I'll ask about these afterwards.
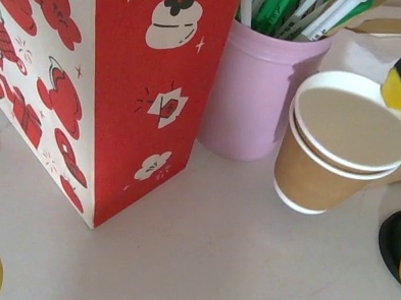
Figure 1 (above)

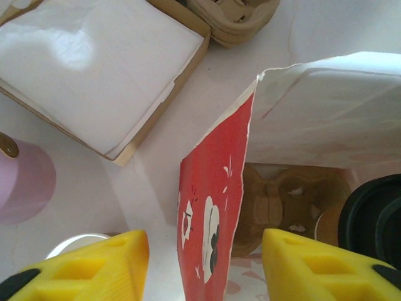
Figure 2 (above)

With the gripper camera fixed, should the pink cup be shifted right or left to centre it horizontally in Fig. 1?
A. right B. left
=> B.
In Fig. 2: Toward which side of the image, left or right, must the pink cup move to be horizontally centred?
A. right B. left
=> A.
